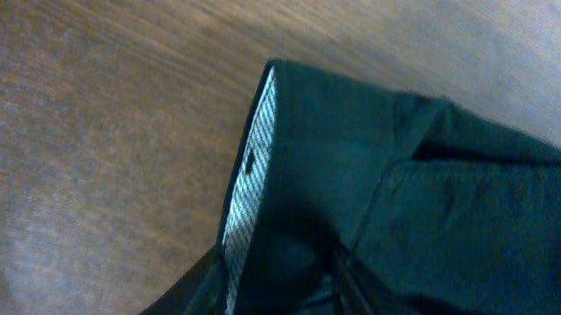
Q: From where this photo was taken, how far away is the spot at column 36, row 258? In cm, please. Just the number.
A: 8.7
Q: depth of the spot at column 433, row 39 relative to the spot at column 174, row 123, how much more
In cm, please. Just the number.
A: 4.2
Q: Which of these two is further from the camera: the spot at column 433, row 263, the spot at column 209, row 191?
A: spot at column 433, row 263
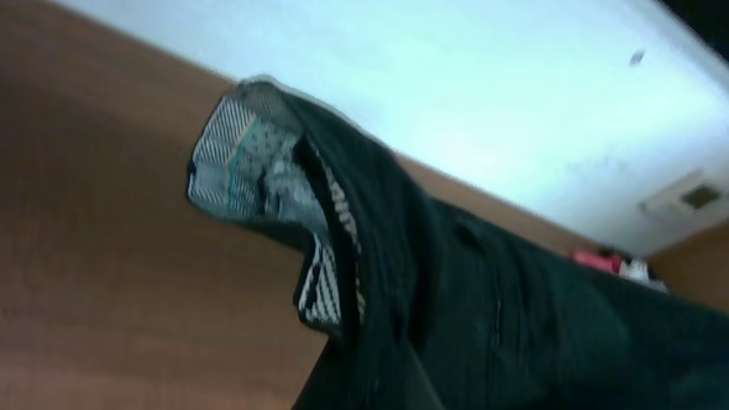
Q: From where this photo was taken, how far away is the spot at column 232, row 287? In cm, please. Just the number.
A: 41.8
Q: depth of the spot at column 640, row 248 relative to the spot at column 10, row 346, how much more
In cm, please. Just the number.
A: 69.1
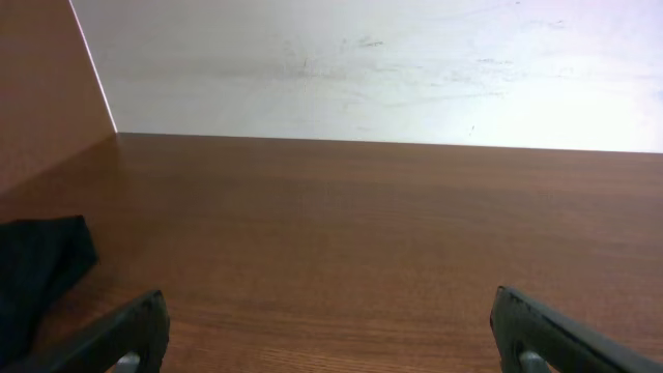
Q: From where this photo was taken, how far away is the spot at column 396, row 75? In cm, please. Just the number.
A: 55.6
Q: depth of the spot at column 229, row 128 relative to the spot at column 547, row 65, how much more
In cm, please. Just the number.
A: 12.6
